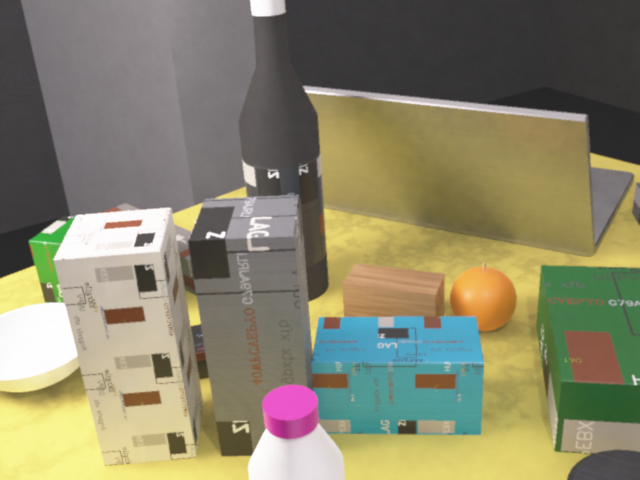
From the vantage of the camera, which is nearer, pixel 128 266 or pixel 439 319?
pixel 128 266

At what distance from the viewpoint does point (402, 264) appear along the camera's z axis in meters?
0.853

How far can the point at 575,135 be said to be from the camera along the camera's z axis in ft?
2.266

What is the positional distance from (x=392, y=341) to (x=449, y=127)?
0.826 ft

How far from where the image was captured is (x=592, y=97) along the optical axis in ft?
13.142

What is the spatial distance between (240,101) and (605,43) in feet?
9.082

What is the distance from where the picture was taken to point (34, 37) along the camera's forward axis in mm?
2030

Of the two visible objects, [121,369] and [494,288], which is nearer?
[121,369]

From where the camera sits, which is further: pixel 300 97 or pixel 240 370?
pixel 300 97

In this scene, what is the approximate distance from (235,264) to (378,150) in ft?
1.172

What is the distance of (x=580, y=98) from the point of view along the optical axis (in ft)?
13.251

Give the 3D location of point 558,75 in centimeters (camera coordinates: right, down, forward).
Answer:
(127.6, -88.0, 416.0)

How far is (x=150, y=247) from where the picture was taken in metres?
0.522

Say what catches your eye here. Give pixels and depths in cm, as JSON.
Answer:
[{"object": "bowl", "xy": [35, 347], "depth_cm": 74.3}, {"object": "bottle", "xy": [284, 137], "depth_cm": 71.1}]

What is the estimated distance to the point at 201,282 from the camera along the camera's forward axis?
1.734 ft

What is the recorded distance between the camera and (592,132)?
11.752 ft

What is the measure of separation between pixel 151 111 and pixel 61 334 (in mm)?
1004

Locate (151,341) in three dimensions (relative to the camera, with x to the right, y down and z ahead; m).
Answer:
(-0.119, 0.072, 0.549)
